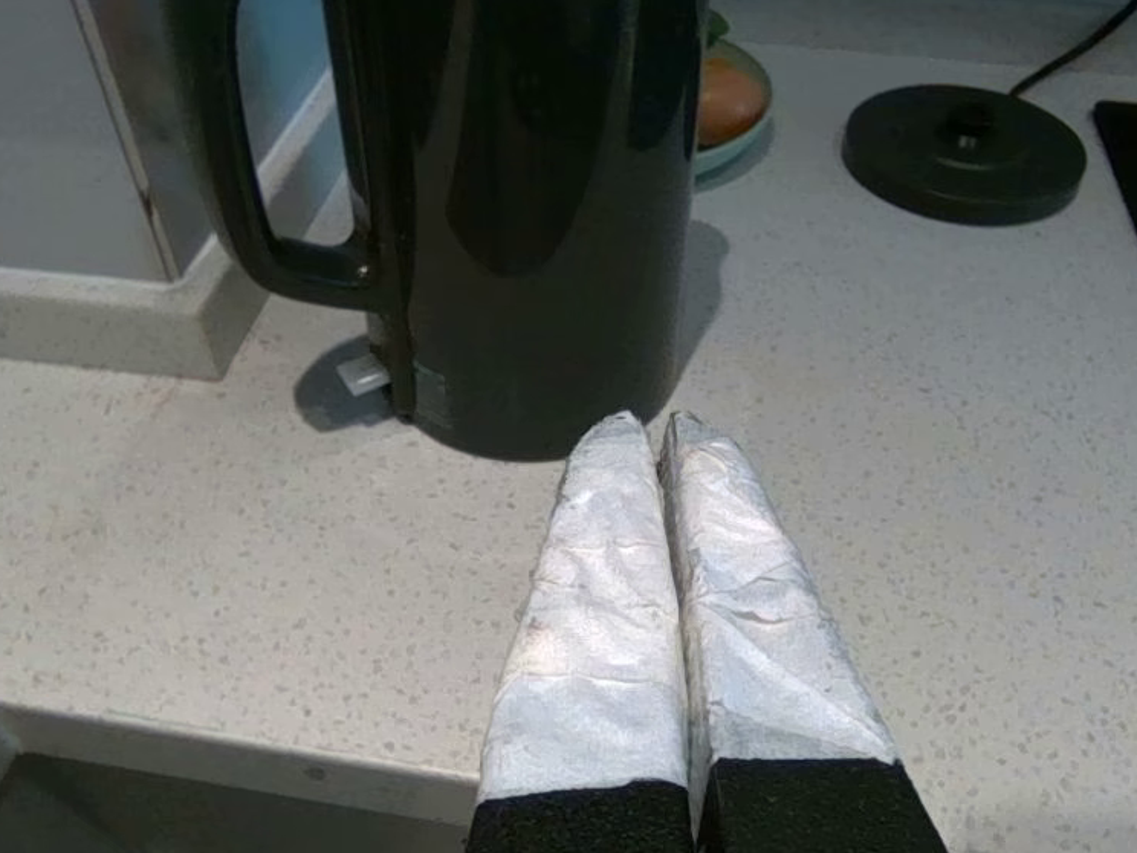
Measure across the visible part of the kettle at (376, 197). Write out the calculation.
Physical size ≈ 16.8 cm
Endpoints: (207, 197), (688, 197)
Apparent size = 688 - 207 = 481 px
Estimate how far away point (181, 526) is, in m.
0.41
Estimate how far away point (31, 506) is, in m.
0.42
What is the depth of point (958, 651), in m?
0.36
